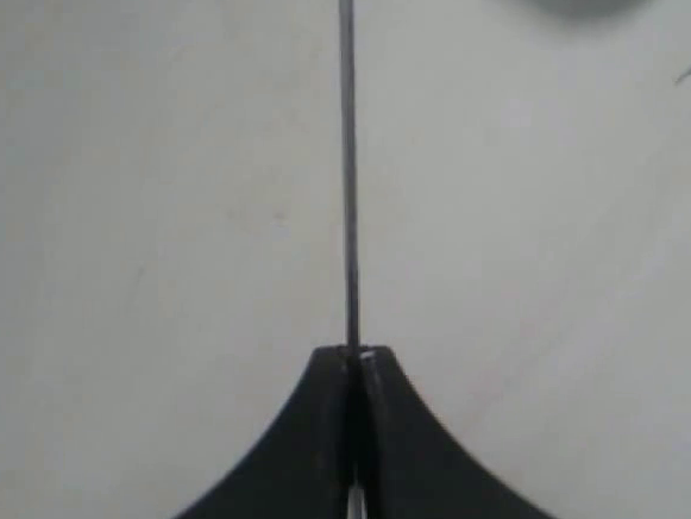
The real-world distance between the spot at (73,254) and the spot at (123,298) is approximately 2 cm.
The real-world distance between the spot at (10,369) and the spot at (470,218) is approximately 18 cm.
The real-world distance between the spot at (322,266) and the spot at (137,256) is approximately 7 cm.
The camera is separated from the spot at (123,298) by 22 cm.
